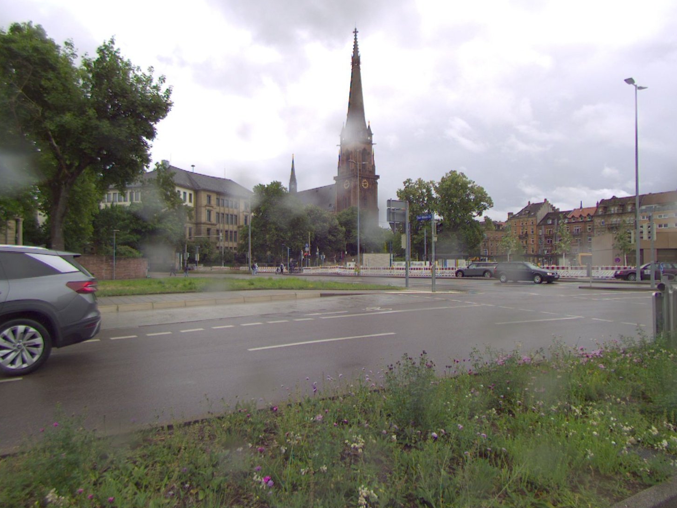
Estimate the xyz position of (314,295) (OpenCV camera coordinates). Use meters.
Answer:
(-0.91, 1.45, 16.74)

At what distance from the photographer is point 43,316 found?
5.74m

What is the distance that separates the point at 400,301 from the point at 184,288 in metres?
8.24

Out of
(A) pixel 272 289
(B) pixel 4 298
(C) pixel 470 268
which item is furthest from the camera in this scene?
(C) pixel 470 268

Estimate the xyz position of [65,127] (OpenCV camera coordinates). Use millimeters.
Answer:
(-11529, -5109, 18477)

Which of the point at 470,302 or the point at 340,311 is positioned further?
the point at 470,302

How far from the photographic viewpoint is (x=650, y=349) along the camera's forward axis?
6435 mm

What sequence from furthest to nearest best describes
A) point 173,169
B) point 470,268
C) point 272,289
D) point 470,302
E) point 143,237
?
point 173,169 > point 143,237 > point 470,268 > point 272,289 > point 470,302

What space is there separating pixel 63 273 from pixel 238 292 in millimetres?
9458

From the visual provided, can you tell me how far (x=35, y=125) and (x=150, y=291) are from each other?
351 inches

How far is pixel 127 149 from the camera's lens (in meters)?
18.5

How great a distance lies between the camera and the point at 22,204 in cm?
3201

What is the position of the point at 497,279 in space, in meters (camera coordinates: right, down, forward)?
(10.82, 1.69, 32.13)

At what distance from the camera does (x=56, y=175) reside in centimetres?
1928

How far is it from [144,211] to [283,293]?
47544 mm

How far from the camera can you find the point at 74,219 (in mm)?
39695

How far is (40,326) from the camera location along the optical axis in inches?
224

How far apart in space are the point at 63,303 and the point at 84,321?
34 cm

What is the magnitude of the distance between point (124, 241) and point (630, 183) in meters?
54.0

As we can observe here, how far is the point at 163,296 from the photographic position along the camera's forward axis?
14290 mm

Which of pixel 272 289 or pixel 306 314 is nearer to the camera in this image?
pixel 306 314

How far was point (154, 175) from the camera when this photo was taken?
207ft
